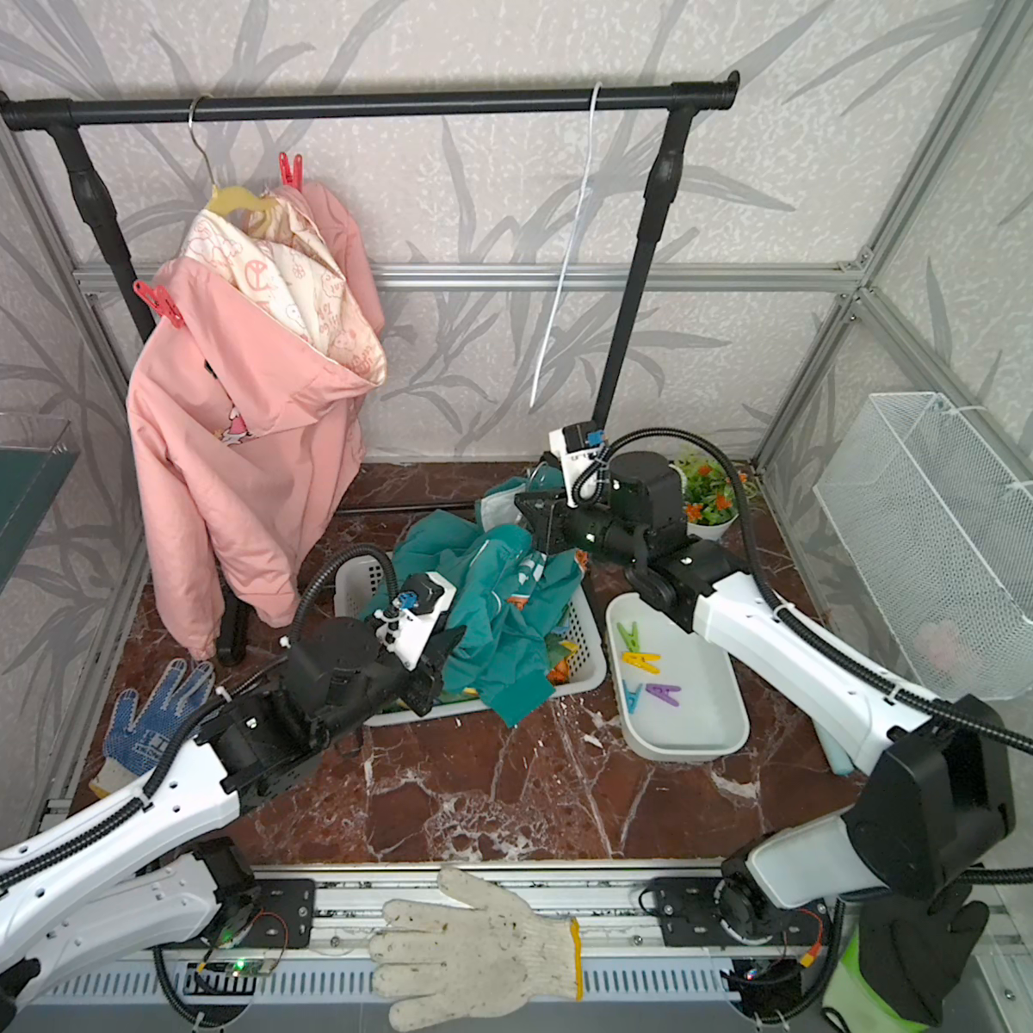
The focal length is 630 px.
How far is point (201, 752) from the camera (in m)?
0.509
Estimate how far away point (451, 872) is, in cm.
77.7
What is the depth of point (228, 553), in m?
0.741
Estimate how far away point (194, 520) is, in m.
0.697
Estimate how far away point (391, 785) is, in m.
0.851
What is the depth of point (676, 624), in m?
0.607
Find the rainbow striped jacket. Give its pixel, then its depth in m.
(559, 651), 0.880 m
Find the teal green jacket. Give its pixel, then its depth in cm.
(498, 579), 72.7 cm
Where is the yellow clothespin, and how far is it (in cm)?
(633, 658), 95.2 cm
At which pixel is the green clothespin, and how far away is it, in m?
(631, 638), 0.976 m
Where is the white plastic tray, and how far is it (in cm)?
(680, 696), 92.8 cm
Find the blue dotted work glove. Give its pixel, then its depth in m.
(132, 738), 0.889 m
